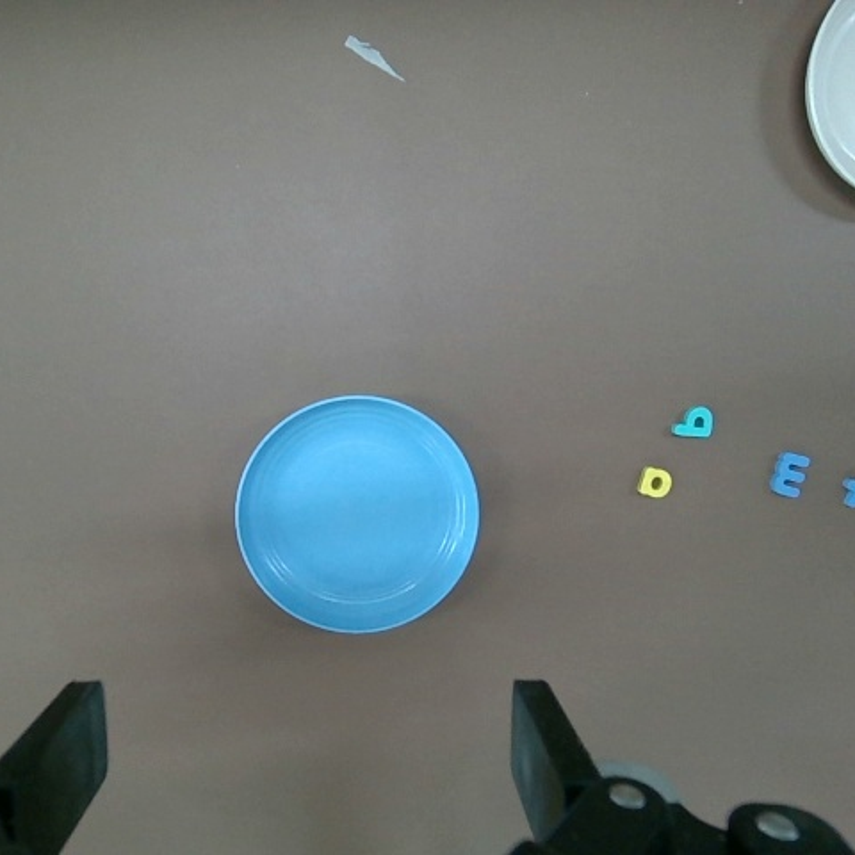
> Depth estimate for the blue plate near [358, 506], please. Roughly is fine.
58 centimeters
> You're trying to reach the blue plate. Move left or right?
Right
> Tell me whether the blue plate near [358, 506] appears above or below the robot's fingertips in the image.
Above
